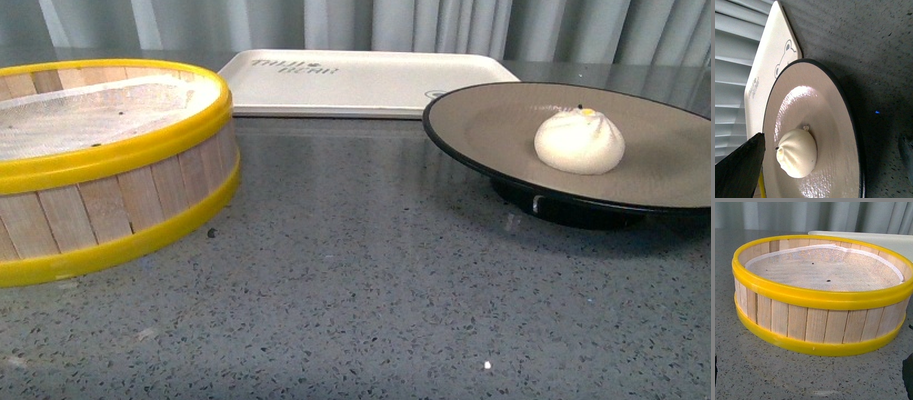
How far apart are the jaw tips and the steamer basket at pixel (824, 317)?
Roughly 0.099 m
